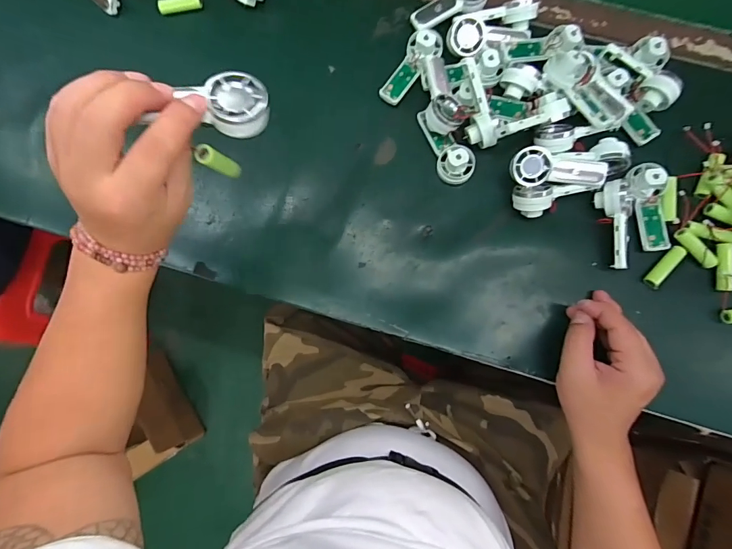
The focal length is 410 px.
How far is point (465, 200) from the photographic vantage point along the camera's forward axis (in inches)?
17.87

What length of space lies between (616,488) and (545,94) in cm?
39.9

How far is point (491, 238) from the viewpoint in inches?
17.66

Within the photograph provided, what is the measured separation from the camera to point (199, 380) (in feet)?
3.861

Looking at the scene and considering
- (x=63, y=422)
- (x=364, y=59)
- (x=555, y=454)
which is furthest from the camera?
(x=555, y=454)

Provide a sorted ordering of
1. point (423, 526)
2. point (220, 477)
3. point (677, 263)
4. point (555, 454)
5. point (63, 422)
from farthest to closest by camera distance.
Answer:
point (220, 477) > point (555, 454) > point (677, 263) > point (423, 526) > point (63, 422)

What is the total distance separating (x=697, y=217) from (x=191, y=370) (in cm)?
118.4

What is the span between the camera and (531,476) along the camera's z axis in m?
0.503

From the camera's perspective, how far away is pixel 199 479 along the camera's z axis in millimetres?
1112

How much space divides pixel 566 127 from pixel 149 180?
0.406 m

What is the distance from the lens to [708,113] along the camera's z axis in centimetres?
43.2

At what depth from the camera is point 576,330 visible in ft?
1.288

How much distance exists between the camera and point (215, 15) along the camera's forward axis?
499mm

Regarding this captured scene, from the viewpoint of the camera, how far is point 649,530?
0.370 m

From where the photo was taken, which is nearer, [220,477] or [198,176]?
[198,176]

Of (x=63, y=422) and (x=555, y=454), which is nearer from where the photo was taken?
(x=63, y=422)

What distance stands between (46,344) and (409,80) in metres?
0.438

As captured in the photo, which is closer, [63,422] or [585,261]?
[63,422]

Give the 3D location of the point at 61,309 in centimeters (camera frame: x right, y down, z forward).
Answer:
(-24.4, 2.8, 32.5)

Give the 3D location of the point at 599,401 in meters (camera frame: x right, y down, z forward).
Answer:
(0.209, 0.113, 0.363)

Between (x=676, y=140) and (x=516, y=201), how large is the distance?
0.206 m

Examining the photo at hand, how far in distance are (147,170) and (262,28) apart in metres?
0.344

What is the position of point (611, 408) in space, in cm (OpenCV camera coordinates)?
(21.7, 11.8, 35.8)
